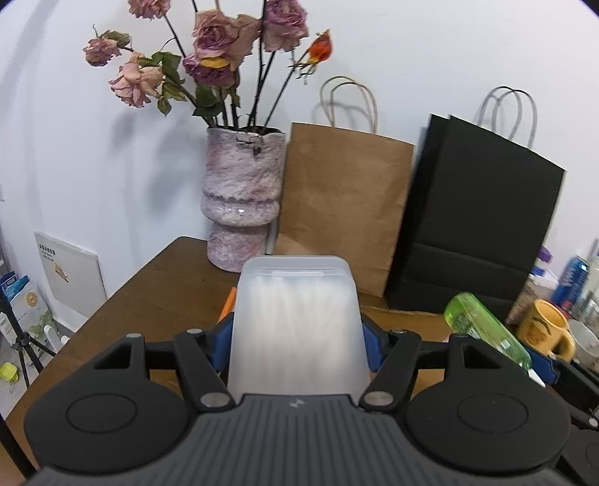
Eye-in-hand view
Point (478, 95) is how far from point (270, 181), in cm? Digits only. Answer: 41.0
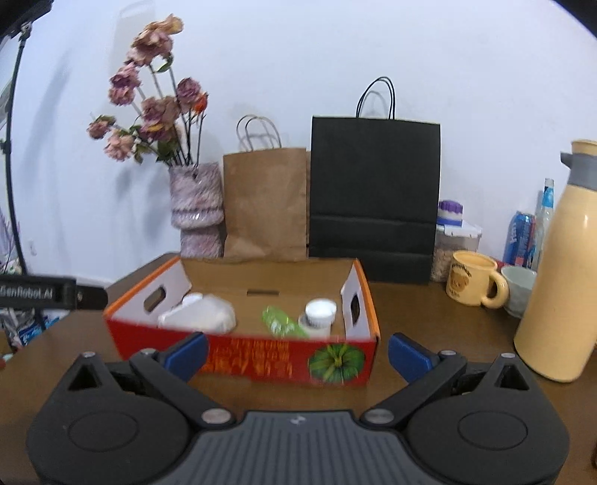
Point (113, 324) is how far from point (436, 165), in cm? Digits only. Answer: 58.0
